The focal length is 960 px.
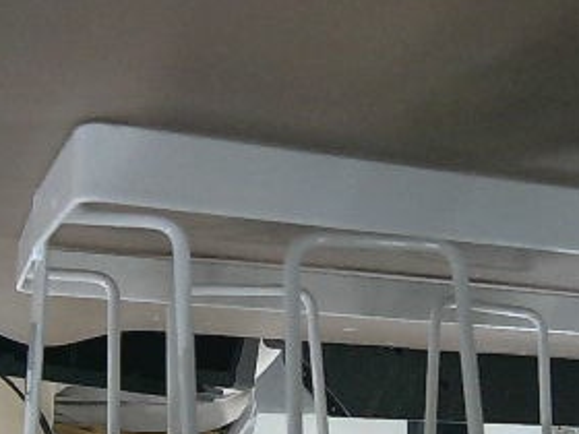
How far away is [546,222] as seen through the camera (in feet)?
0.668

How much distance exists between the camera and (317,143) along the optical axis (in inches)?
7.24

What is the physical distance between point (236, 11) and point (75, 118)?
0.185 ft

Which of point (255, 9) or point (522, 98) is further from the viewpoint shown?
point (522, 98)

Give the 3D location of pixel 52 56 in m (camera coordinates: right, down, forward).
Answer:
(-0.035, -0.024, 0.145)

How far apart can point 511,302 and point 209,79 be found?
0.220m

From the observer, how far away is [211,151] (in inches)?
7.06

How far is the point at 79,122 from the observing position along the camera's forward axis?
0.176 metres

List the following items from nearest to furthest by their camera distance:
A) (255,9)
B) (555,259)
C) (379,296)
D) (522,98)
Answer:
(255,9) < (522,98) < (555,259) < (379,296)

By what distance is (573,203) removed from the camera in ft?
0.678

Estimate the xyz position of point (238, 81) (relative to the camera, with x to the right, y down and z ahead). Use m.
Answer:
(-0.008, -0.021, 0.153)

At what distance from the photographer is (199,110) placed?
0.167 meters

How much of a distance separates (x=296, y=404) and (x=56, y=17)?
10.0 centimetres

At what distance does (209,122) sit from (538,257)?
5.98 inches

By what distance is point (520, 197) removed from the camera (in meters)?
0.202

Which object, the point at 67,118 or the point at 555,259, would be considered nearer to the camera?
the point at 67,118

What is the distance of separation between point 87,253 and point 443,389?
405 millimetres

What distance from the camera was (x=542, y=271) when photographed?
31.9 cm

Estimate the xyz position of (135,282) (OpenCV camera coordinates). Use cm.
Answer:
(-4.8, 2.0, 30.1)

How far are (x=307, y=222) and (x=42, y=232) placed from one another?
0.065 m

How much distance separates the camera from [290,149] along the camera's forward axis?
0.612ft

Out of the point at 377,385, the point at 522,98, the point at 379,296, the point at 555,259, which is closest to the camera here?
the point at 522,98

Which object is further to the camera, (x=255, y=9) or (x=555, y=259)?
(x=555, y=259)
